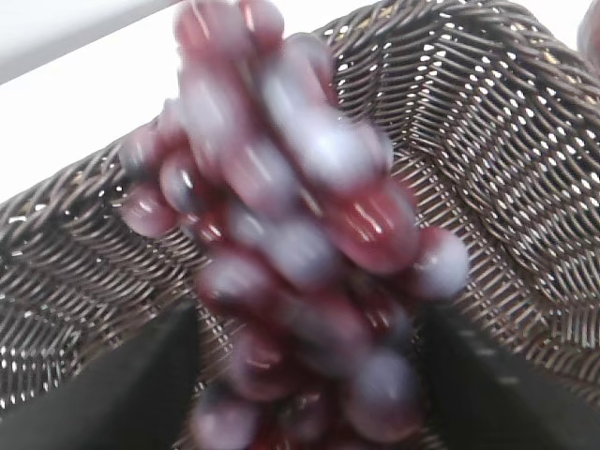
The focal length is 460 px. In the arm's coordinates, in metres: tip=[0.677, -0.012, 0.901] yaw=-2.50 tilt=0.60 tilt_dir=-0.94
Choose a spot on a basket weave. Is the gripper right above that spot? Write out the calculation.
Basket weave: at (484, 102)
Where the gripper would land: (305, 332)
Error right in the picture ≈ 0.085 m
Error up in the picture ≈ 0.109 m
Picture right, in the arm's axes = (cos(yaw), sin(yaw)) = (cos(-2.50), sin(-2.50)) = (-0.801, -0.598)
Picture up, in the arm's axes = (-sin(yaw), cos(yaw)) = (0.598, -0.801)
Move = error right * picture right + error up * picture up = 0.085 * (-0.801, -0.598) + 0.109 * (0.598, -0.801) = (-0.003, -0.138) m
Goal = tip + move = (0.677, -0.012) + (-0.003, -0.138) = (0.674, -0.150) m
Distance to move = sqrt((-0.003)^2 + (-0.138)^2) = 0.138 m
Lined up (within 0.02 m)? 0.138 >= 0.02, so no
